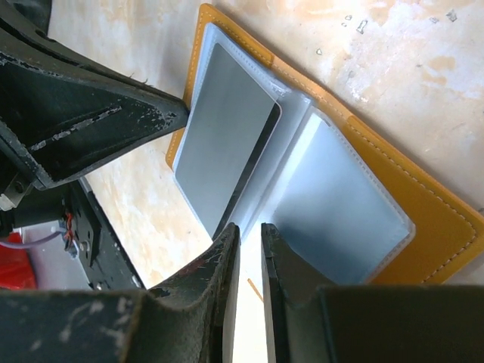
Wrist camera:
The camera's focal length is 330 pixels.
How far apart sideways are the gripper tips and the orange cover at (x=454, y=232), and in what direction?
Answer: right by 6.4 cm
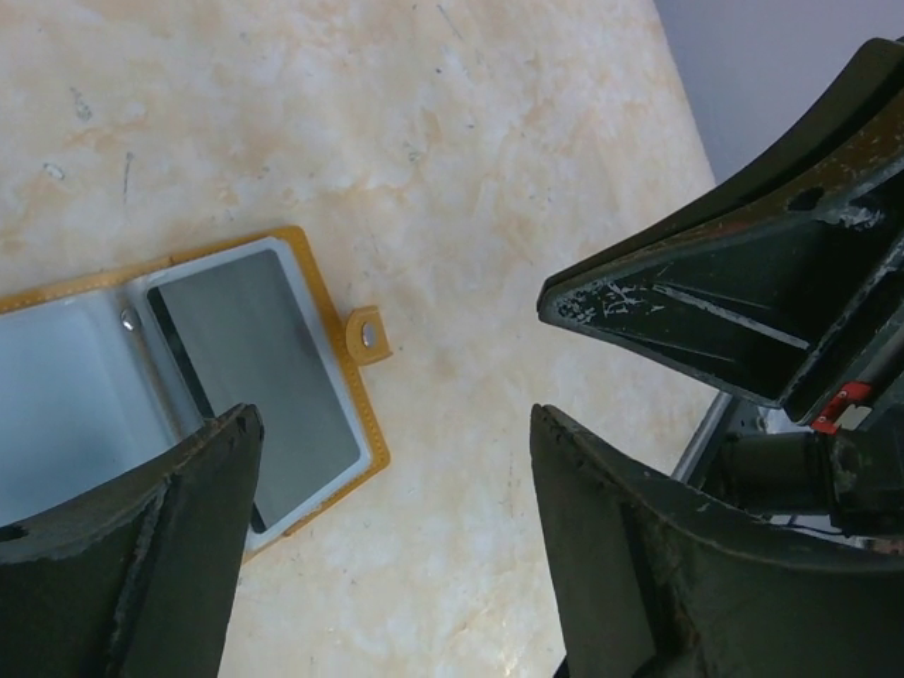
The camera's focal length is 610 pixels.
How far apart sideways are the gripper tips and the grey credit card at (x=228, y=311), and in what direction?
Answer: left by 5.6 cm
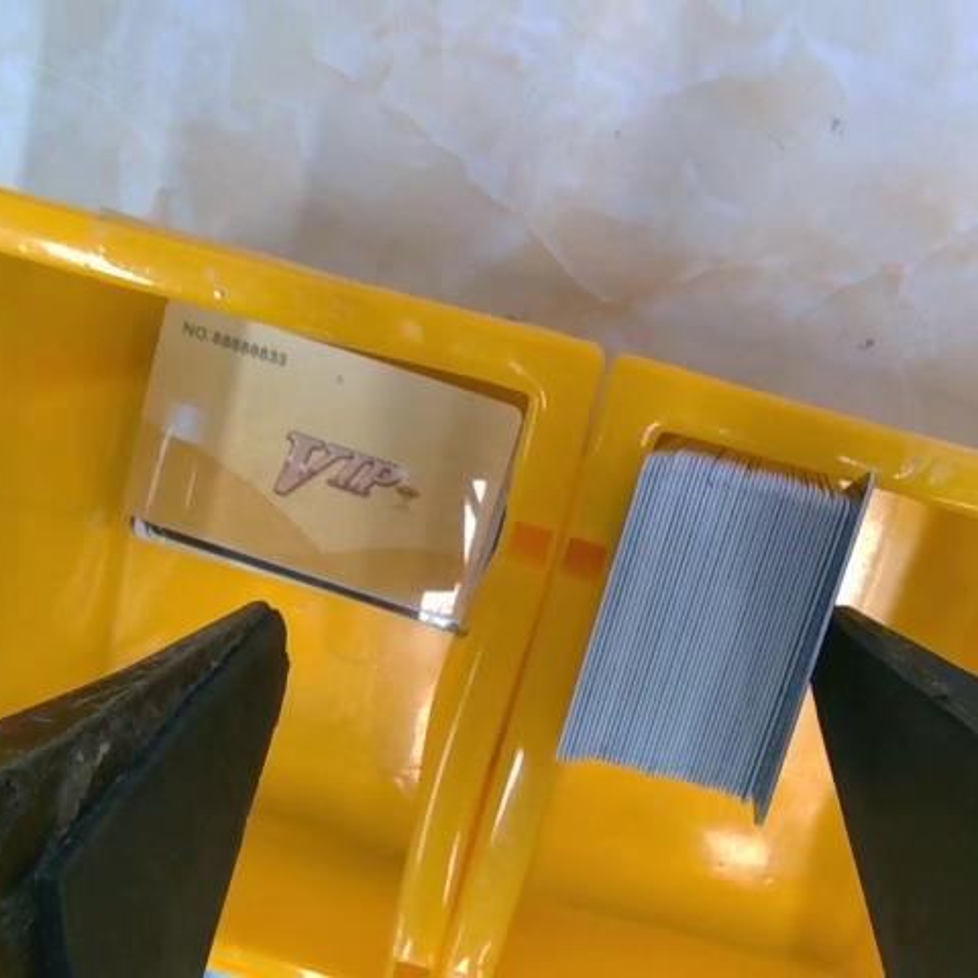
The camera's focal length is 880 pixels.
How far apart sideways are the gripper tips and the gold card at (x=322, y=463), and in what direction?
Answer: left by 5.4 cm
